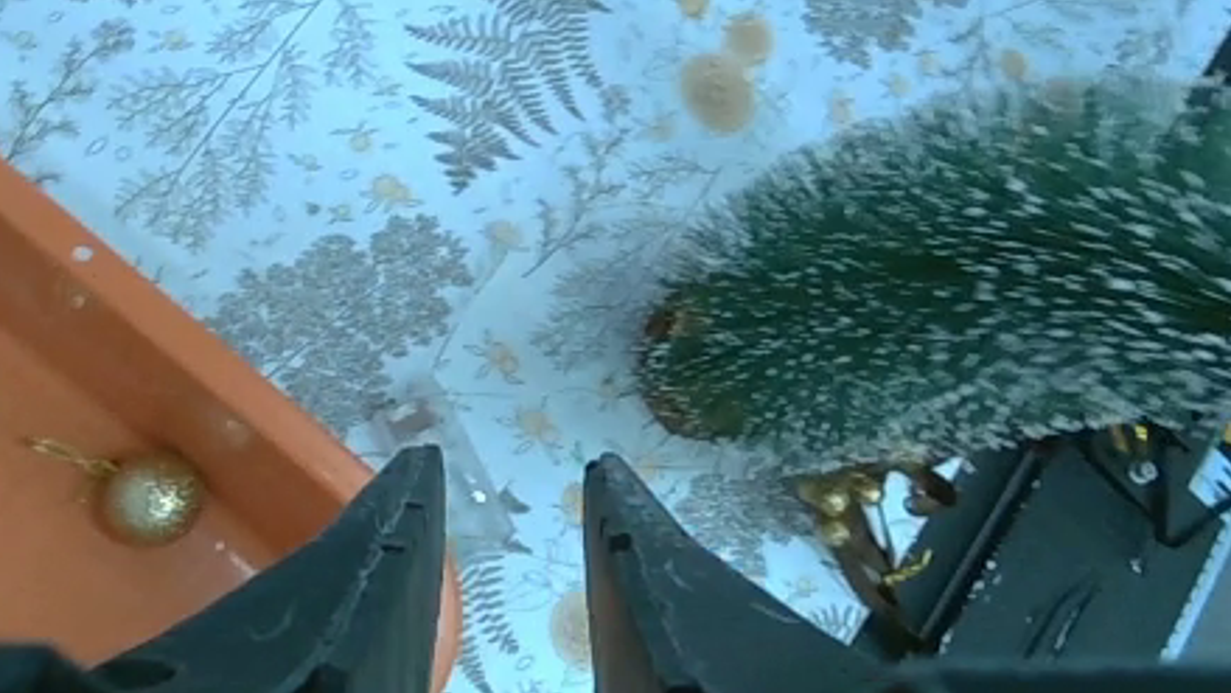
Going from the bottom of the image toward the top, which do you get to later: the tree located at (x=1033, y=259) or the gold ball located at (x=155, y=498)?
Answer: the tree
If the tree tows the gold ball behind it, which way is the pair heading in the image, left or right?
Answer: right
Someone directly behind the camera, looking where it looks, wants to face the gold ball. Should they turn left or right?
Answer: left
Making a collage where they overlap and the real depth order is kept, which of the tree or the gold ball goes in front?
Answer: the tree
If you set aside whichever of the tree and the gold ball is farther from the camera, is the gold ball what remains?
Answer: no
